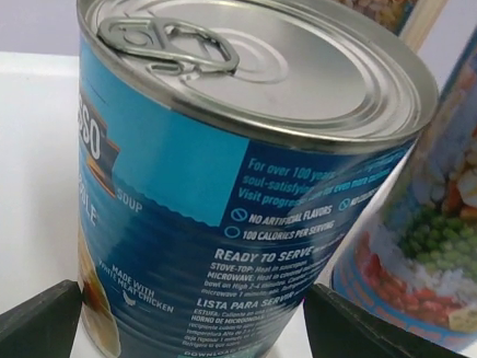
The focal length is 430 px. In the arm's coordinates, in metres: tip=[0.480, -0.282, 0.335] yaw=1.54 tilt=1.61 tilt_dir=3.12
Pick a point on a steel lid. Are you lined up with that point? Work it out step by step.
Steel lid: at (257, 57)
Where the gripper would land if lowered straight down: (187, 294)
Gap right in the image ≈ -0.003 m
Gap up in the image ≈ 0.010 m
Image right, in the arm's axes = (cos(yaw), sin(yaw)) = (cos(1.54), sin(1.54)) = (0.031, 1.000)
Image up, in the arm's axes = (-sin(yaw), cos(yaw)) = (-1.000, 0.031)
Move = gap right × image right + gap up × image up = -0.003 × (0.031, 1.000) + 0.010 × (-1.000, 0.031) = (-0.010, -0.003) m
Target = tip + move = (0.480, -0.282) + (-0.010, -0.003) = (0.470, -0.285) m
Length of the move = √((-0.010)² + (-0.003)²) = 0.010 m
Lined up (within 0.02 m)? 0.010 < 0.02, so yes
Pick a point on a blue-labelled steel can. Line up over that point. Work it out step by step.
Blue-labelled steel can: at (251, 108)
Where the gripper would land if lowered straight down: (187, 294)
Gap right in the image ≈ -0.008 m (measured in the arm's xy plane; from this camera angle, the point appears right of the landing spot)
Gap up in the image ≈ -0.014 m (measured in the arm's xy plane; from this camera angle, the point appears above the landing spot)
Image right, in the arm's axes = (cos(yaw), sin(yaw)) = (cos(1.54), sin(1.54)) = (0.031, 1.000)
Image up, in the arm's axes = (-sin(yaw), cos(yaw)) = (-1.000, 0.031)
Move = gap right × image right + gap up × image up = -0.008 × (0.031, 1.000) + (-0.014) × (-1.000, 0.031) = (0.014, -0.008) m
Target = tip + move = (0.480, -0.282) + (0.014, -0.008) = (0.494, -0.290) m
Length of the move = √(0.014² + (-0.008)²) = 0.016 m
Already lined up (within 0.02 m)? 0.016 < 0.02, so yes
